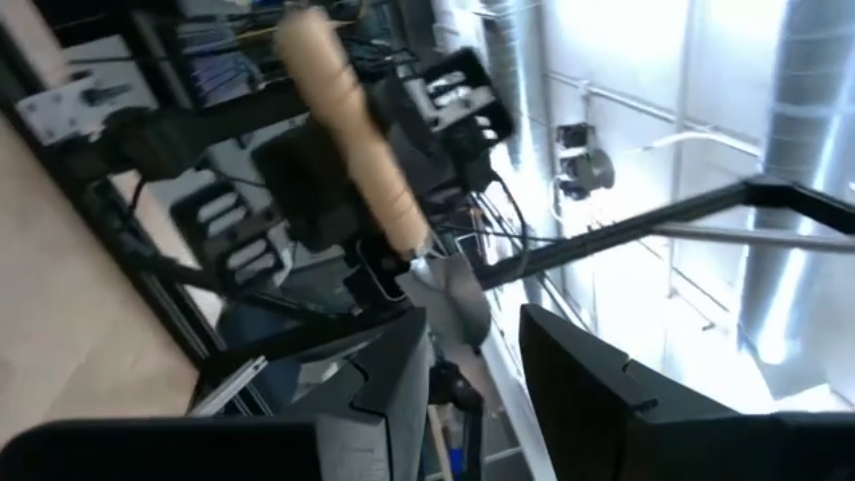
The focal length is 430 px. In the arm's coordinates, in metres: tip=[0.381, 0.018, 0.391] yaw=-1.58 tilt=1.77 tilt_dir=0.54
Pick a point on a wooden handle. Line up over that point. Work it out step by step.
Wooden handle: at (313, 55)
Where the gripper would land: left of the image
Gap right in the image ≈ -0.104 m (measured in the arm's xy plane; from this camera angle, the point appears right of the landing spot)
Gap up in the image ≈ 0.020 m
Image right, in the arm's axes = (cos(yaw), sin(yaw)) = (cos(-1.58), sin(-1.58)) = (-0.009, -1.000)
Image up, in the arm's axes = (-sin(yaw), cos(yaw)) = (1.000, -0.009)
Move = gap right × image right + gap up × image up = -0.104 × (-0.009, -1.000) + 0.020 × (1.000, -0.009) = (0.021, 0.104) m
New position = tip + move = (0.381, 0.018) + (0.021, 0.104) = (0.402, 0.122) m
Length of the move = √(0.021² + 0.104²) = 0.106 m
Lined up before moving (within 0.02 m)? 0.106 ≥ 0.02, so no
